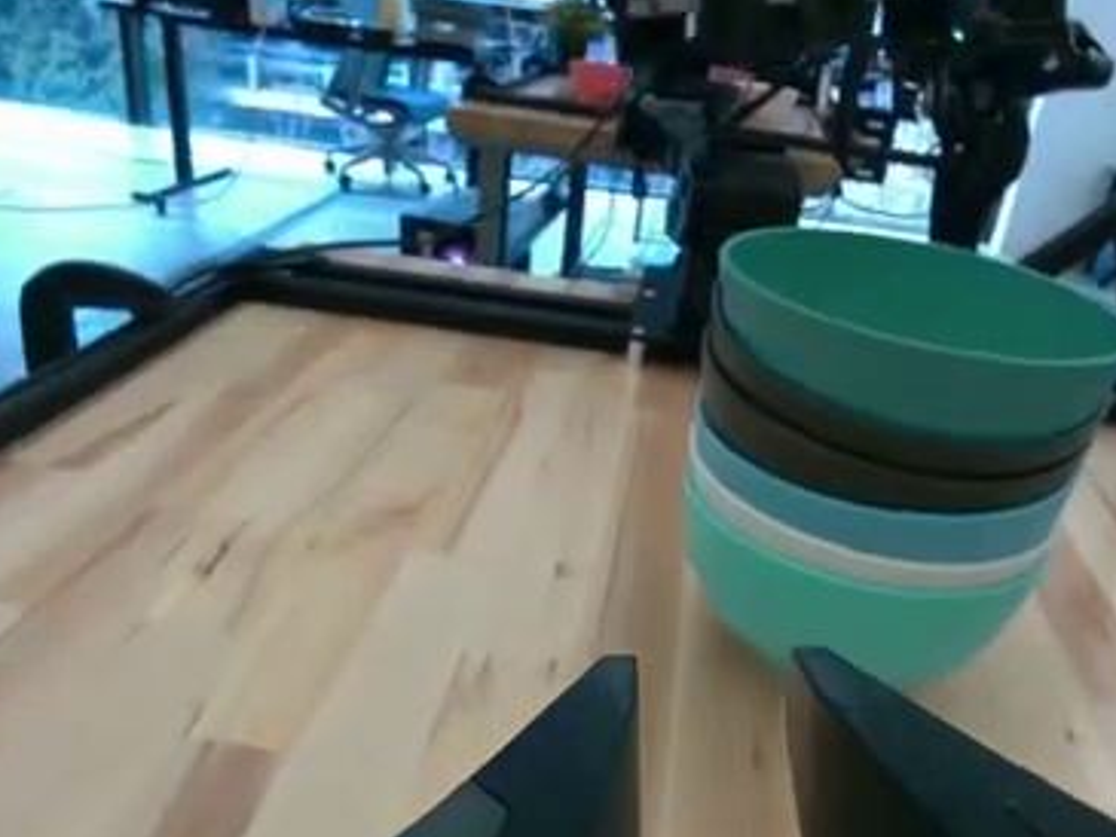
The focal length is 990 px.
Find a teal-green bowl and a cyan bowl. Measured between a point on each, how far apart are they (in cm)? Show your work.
Teal-green bowl: pixel (986, 374), depth ≈ 30.0 cm
Cyan bowl: pixel (931, 539), depth ≈ 33.2 cm
Offset across the image ≈ 5.1 cm
Depth offset = 33.2 - 30.0 = 3.2 cm
Total distance = sqrt(offset across the image^2 + depth offset^2) = sqrt(5.1^2 + 3.2^2) = 6.0 cm
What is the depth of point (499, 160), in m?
1.953
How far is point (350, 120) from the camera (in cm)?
469.2
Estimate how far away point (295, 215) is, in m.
4.257
